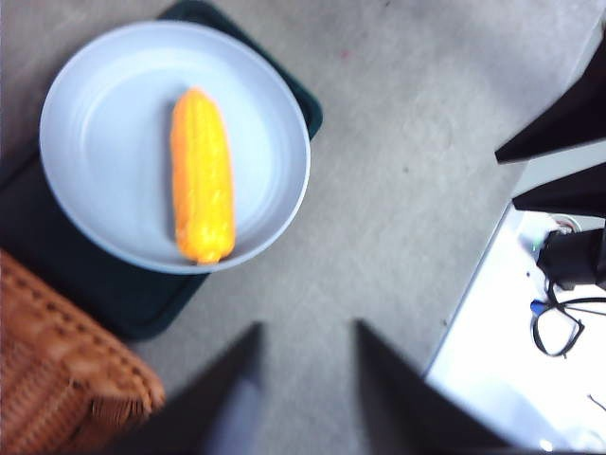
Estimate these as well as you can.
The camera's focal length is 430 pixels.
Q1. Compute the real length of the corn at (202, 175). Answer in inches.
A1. 5.7

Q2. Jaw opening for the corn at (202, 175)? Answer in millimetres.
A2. 46

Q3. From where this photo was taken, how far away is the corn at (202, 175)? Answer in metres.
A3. 0.326

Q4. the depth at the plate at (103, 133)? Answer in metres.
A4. 0.341

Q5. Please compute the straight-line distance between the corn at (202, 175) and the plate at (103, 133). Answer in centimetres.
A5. 9.0

